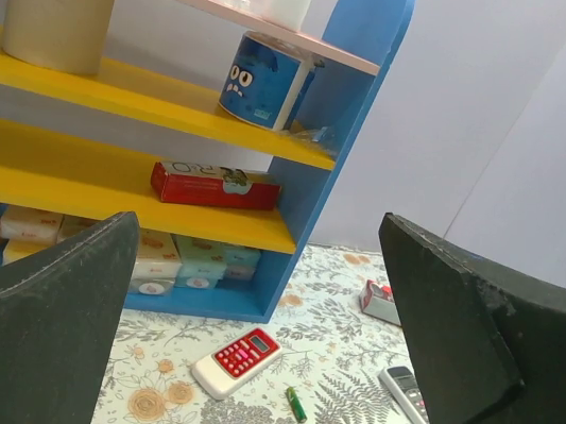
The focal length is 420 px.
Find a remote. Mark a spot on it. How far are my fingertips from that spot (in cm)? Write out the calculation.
Where the fingertips would meet: pixel (259, 223), depth ≈ 14.9 cm
Remote: pixel (233, 365), depth ≈ 51.4 cm
Forward = object depth - fingertip depth = 51.4 - 14.9 = 36.5 cm
Right of the fingertips ≈ -3.6 cm
Down from the fingertips ≈ 22.0 cm
Straight-line distance = sqrt(forward^2 + right^2 + down^2) = sqrt(36.5^2 + (-3.6)^2 + 22.0^2) = 42.8 cm
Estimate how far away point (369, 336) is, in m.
0.695
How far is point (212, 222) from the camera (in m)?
0.558
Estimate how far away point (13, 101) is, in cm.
65.9
